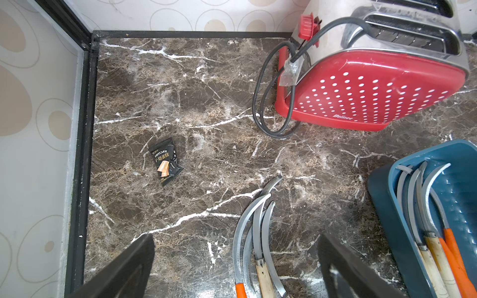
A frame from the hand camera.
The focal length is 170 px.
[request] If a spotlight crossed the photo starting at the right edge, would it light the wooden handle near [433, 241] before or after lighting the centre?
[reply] before
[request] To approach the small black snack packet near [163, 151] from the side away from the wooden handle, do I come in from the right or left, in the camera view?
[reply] left
